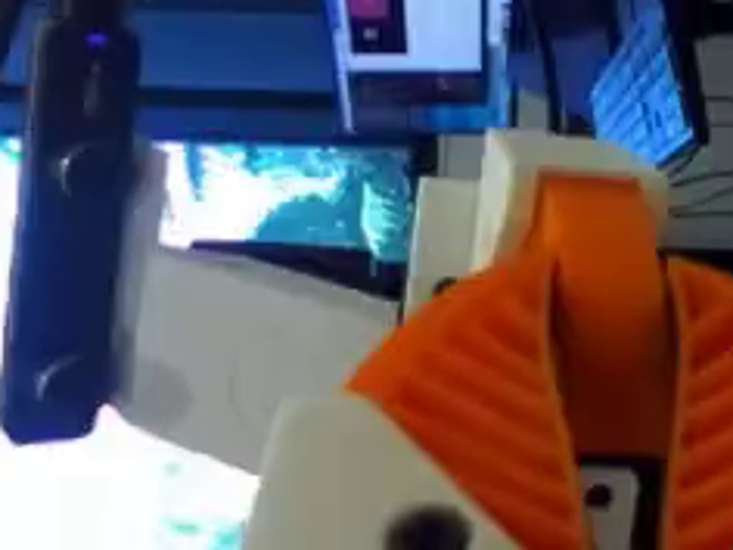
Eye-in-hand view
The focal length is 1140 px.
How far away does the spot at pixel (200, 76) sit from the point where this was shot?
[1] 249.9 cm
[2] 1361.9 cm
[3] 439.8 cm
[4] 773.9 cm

3

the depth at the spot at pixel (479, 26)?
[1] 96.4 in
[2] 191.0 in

1

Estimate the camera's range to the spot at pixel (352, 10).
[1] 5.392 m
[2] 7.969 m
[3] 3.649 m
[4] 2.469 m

4

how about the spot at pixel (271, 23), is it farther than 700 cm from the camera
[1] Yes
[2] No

2

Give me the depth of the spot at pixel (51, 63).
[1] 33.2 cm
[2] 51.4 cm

1

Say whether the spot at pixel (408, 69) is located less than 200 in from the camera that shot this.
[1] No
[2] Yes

2

